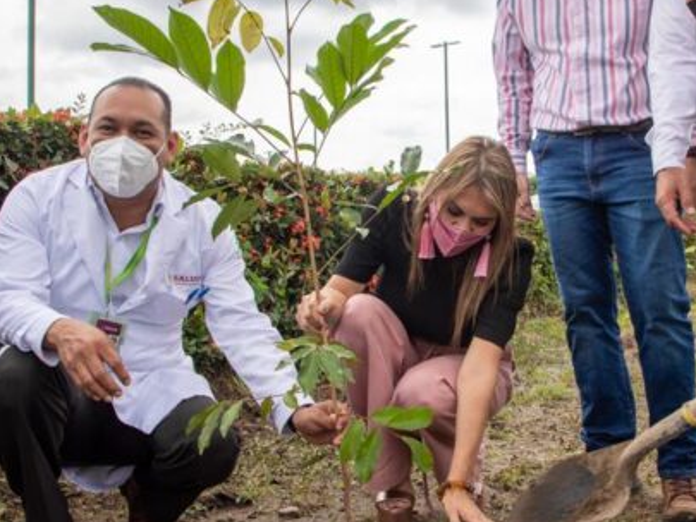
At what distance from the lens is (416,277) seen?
293cm

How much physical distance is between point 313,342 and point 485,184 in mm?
806

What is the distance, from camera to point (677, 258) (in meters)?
2.89

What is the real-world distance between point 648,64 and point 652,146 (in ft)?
0.89

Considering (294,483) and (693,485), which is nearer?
(693,485)

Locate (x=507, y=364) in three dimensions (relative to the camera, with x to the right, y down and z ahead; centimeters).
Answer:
(51, 33, 306)

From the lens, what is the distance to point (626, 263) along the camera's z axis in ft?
9.65

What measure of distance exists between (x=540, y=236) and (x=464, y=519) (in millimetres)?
6964

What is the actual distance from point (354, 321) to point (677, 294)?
99cm

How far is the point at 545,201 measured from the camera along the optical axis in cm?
314

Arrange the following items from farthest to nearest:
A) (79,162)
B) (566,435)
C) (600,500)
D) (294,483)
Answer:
(566,435) → (294,483) → (79,162) → (600,500)

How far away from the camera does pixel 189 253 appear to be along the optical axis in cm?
294

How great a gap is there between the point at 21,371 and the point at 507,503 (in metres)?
1.63

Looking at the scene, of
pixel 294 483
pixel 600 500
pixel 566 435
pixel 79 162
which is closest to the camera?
pixel 600 500

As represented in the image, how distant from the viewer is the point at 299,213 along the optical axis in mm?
5324

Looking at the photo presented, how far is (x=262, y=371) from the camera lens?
273cm

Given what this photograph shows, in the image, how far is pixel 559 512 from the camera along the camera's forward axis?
8.40 ft

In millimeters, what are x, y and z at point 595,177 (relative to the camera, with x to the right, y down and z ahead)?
(787, -265, 2988)

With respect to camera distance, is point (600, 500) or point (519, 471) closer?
point (600, 500)

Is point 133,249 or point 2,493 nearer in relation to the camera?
point 133,249

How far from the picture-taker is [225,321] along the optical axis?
289 centimetres

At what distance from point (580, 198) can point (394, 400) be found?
0.89 metres

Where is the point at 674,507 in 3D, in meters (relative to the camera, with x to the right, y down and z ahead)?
(0.97, 0.73, 2.79)
